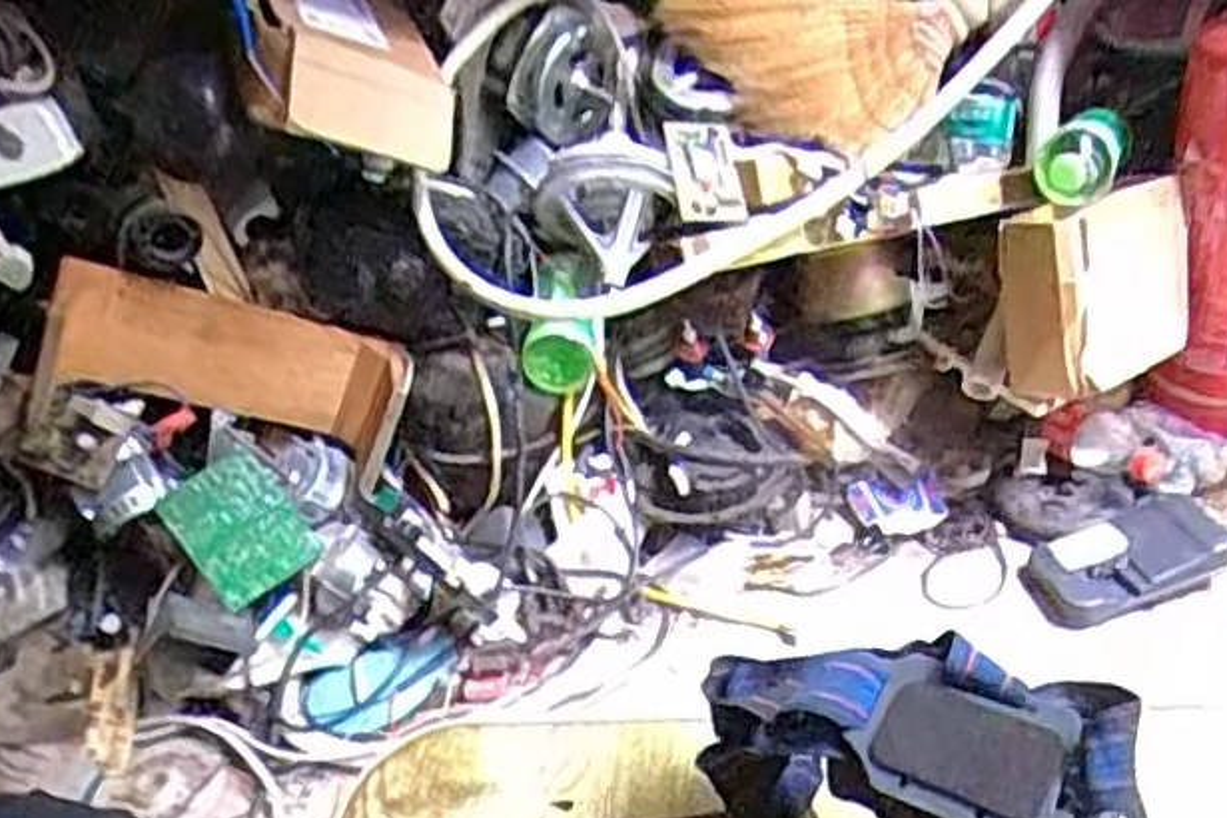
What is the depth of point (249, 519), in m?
1.05
